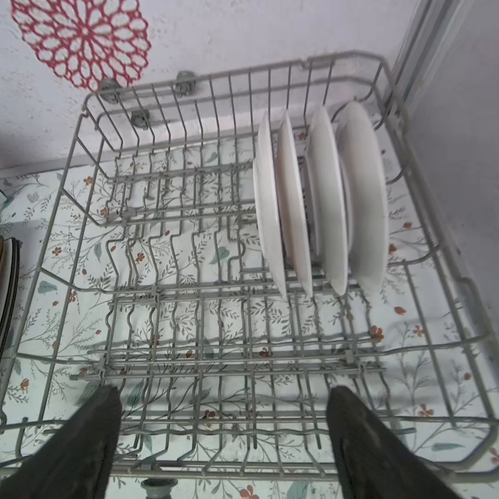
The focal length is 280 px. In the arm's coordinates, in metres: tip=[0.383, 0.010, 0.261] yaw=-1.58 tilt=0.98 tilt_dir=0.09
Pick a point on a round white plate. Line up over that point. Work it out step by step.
Round white plate: pixel (359, 148)
Where the gripper would land: (257, 405)
Offset right in the image ≈ 0.098 m
Offset up in the image ≈ 0.160 m
Image right, in the arm's axes = (cos(yaw), sin(yaw)) = (cos(-1.58), sin(-1.58)) = (-0.009, -1.000)
Image up, in the arm's axes = (-sin(yaw), cos(yaw)) = (1.000, -0.009)
Move = offset right × image right + offset up × image up = 0.098 × (-0.009, -1.000) + 0.160 × (1.000, -0.009) = (0.159, -0.099) m
Target = tip + move = (0.383, 0.010) + (0.159, -0.099) = (0.542, -0.089) m
Distance to move = √(0.159² + (-0.099)²) = 0.187 m
Already lined up (within 0.02 m)? 0.187 ≥ 0.02, so no
